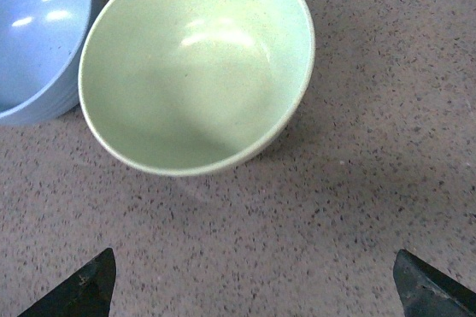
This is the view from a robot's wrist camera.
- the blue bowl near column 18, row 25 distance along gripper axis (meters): 0.231
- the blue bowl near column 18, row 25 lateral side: left
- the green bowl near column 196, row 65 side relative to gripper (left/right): left
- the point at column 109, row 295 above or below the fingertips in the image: below
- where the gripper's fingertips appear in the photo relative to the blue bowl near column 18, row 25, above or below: below
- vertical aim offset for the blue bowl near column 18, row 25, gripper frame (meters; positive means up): 0.042
